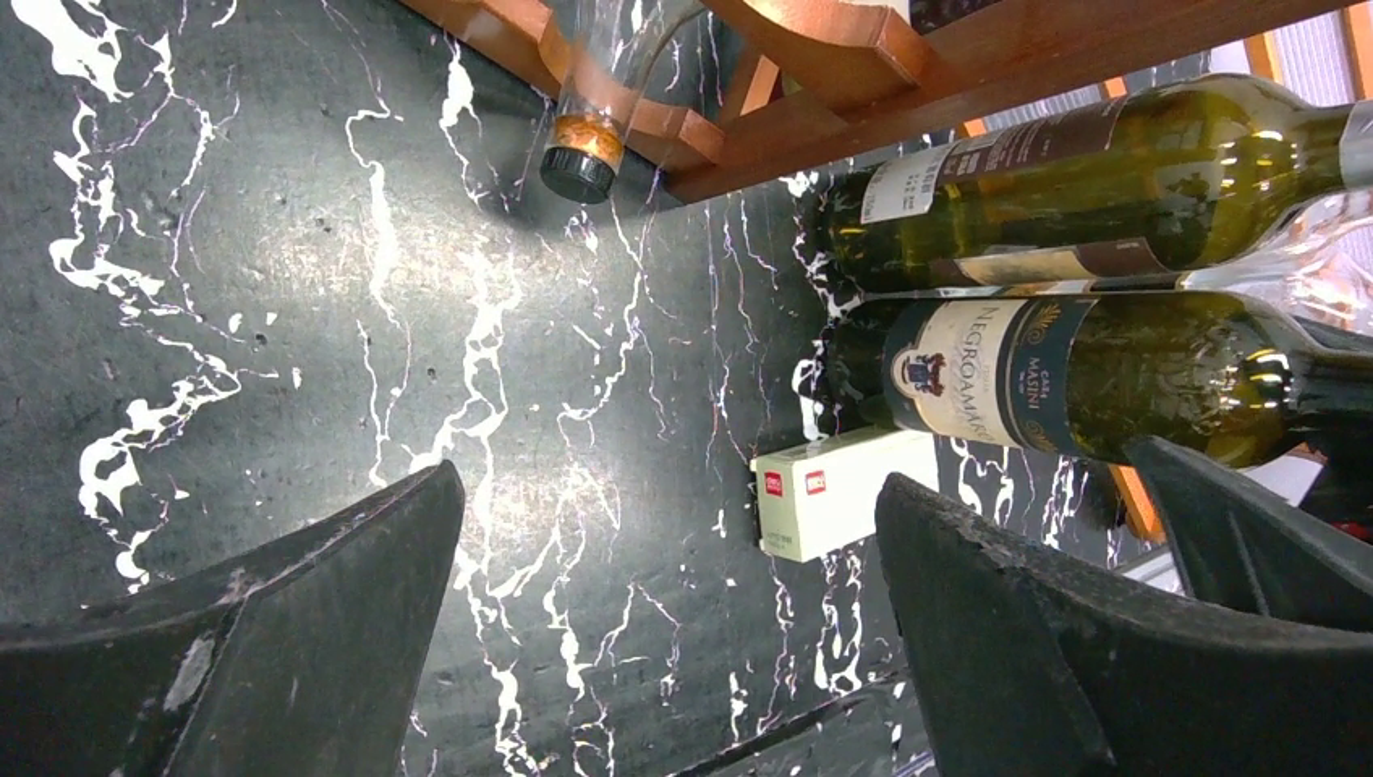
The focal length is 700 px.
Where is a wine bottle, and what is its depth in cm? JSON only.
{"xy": [1142, 185], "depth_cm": 26.2}
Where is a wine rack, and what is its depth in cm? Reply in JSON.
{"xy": [894, 81], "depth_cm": 22.4}
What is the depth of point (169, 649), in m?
0.064
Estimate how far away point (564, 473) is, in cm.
33.0
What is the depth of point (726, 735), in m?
0.393
